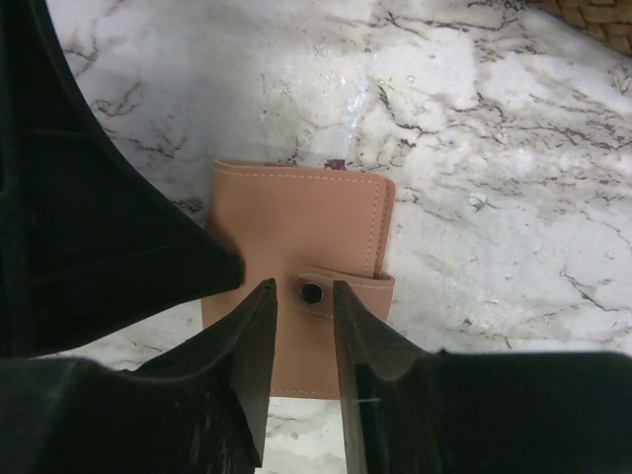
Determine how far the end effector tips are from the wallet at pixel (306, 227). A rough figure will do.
approx 0.03 metres

